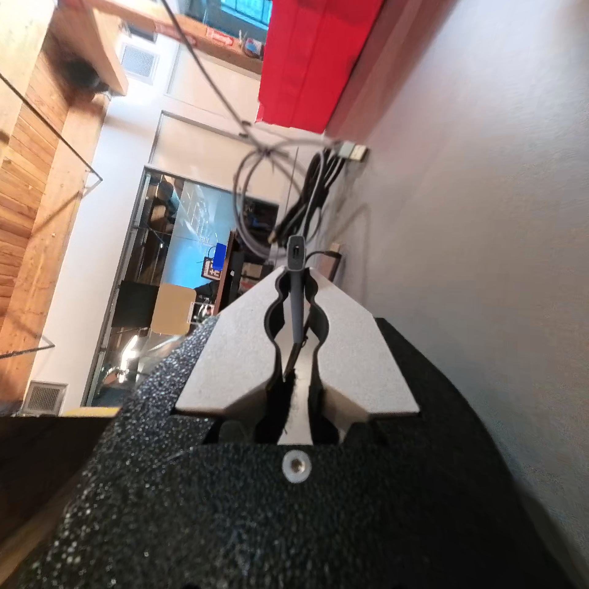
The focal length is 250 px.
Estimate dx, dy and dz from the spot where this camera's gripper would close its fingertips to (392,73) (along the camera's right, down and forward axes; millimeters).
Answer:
(77, -158, 42)

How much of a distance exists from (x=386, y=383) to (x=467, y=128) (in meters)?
0.12

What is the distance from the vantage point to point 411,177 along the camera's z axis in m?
0.14

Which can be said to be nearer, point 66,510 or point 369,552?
point 369,552

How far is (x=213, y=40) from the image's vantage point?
278.0cm

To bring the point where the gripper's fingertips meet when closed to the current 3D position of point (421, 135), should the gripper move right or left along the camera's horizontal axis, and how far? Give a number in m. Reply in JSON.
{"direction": "right", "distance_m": 0.073}

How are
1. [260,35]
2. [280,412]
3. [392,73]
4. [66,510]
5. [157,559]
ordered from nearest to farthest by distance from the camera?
[157,559]
[392,73]
[280,412]
[66,510]
[260,35]

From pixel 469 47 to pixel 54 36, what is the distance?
5.10 meters

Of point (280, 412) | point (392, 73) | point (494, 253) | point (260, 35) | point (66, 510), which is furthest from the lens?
point (260, 35)

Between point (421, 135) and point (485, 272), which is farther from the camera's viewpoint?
point (421, 135)

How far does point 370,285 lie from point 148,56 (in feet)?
18.76

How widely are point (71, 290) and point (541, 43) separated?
179.71 inches

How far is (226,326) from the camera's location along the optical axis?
90 mm

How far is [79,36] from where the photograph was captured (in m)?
2.94

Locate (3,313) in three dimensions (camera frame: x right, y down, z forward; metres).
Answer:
(-3.624, 0.235, 3.078)

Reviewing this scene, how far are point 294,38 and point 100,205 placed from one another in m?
4.43

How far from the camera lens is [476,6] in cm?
12.1

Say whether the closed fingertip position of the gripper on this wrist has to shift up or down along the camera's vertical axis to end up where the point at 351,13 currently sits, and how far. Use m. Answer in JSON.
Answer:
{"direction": "up", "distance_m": 0.261}

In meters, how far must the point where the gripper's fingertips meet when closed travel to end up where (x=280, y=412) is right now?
0.18

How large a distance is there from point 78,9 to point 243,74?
2.28 metres

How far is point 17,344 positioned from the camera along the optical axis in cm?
313.4

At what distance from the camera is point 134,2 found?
2.60 m

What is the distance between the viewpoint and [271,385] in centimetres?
7.0

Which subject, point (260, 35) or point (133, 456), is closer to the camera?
point (133, 456)

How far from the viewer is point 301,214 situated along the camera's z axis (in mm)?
269

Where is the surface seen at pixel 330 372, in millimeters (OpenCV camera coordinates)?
(11, 23, 74)

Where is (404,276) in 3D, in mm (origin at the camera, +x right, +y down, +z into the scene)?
(58, -9, 132)
